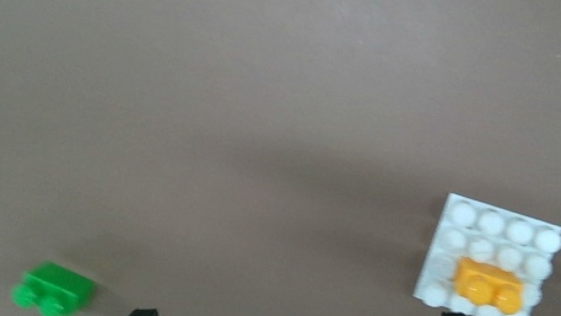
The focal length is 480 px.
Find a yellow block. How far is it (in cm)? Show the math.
Position in the image: (481, 283)
Edge pixels: (456, 276), (520, 296)
Apparent size = √((520 − 456)² + (296 − 276)²) = 67 px
Physical size ≈ 6.7 cm
Depth = focal length × physical size / apparent size = 480 × 6.7 / 67 = 48.0 cm
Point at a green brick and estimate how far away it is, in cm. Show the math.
Position in the image: (53, 289)
Edge pixels: (23, 278), (83, 305)
Apparent size = √((83 − 23)² + (305 − 278)²) = 66 px
Physical size ≈ 7.2 cm
Depth = focal length × physical size / apparent size = 480 × 7.2 / 66 = 52.4 cm
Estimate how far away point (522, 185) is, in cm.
52.2
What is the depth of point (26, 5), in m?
0.53
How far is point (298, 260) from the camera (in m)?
0.55
